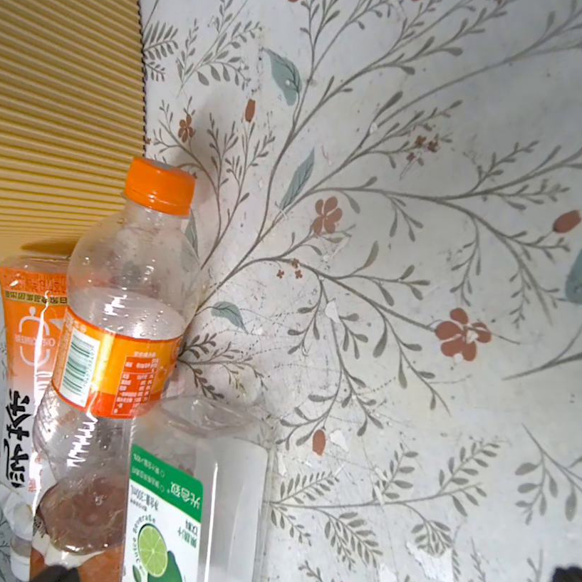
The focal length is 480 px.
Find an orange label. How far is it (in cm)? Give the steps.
Location: (114, 370)
Edge pixels: (102, 417), (121, 335)
Apparent size = √((121 - 102)² + (417 - 335)²) = 84 px
True size ≈ 4.0 cm
Depth = focal length · true size / apparent size = 480 · 4.0 / 84 = 22.9 cm
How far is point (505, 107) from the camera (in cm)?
16.5
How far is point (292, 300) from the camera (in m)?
0.223
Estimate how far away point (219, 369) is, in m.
0.254
